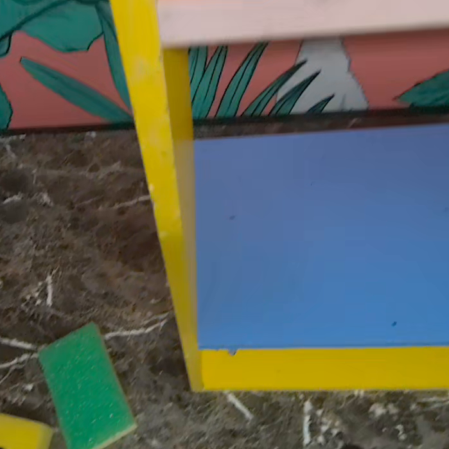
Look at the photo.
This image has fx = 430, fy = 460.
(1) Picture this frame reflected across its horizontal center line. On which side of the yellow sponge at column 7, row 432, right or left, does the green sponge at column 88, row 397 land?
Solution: Right.
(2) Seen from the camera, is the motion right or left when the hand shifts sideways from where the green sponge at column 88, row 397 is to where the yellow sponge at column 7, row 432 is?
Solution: Left.
